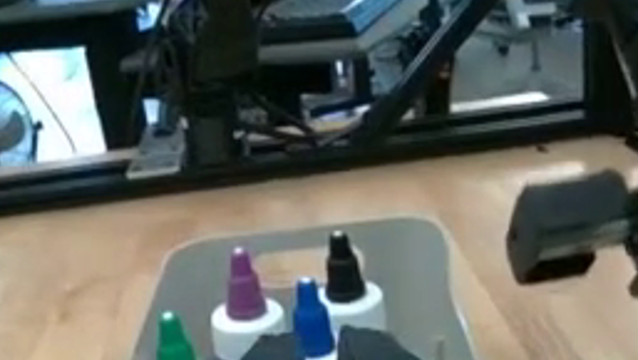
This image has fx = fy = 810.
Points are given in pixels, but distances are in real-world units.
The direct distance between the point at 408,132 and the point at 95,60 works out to 21.6 inches.
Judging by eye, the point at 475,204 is 24.9 inches from the camera.
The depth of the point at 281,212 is 26.2 inches.
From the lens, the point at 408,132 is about 30.7 inches away.
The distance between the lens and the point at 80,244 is 25.2 inches.
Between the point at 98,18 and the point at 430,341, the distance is 33.6 inches.
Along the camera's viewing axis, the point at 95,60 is 44.4 inches out.
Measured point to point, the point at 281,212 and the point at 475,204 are 6.1 inches apart.
